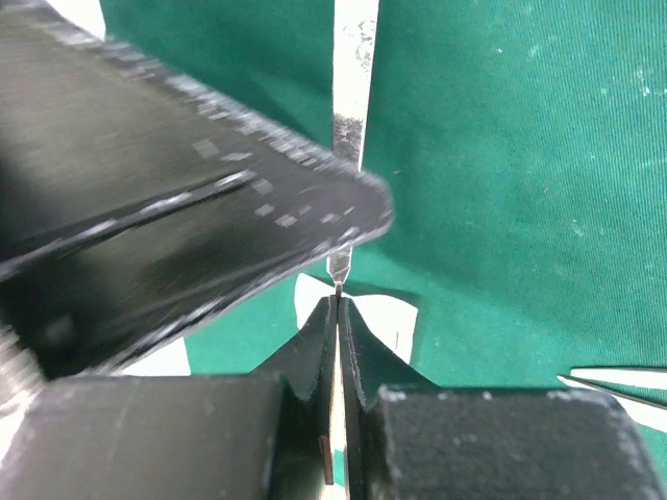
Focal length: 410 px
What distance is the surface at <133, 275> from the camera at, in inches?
3.0

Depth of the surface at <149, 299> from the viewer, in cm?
7.9

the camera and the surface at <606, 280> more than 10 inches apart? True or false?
false

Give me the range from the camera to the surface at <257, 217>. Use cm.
8.6

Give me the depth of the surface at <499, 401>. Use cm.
3.3

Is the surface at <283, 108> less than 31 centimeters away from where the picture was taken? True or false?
true

